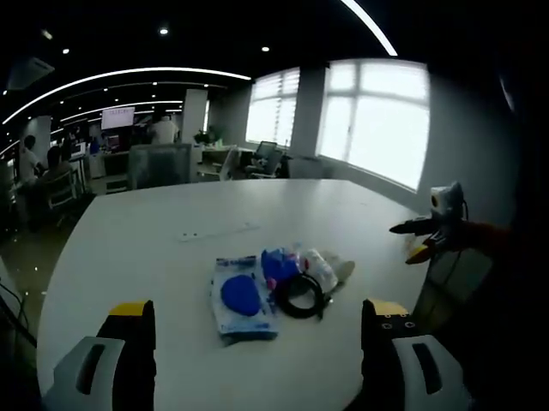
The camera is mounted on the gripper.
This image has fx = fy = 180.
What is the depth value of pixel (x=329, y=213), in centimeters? about 74.4 cm
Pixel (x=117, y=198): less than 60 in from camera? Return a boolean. true
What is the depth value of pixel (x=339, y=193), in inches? about 39.4 in
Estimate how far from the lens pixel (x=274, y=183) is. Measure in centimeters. about 102.8 cm
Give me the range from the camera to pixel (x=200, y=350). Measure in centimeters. about 23.1 cm
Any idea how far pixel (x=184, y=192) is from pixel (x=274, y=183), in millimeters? about 496 mm
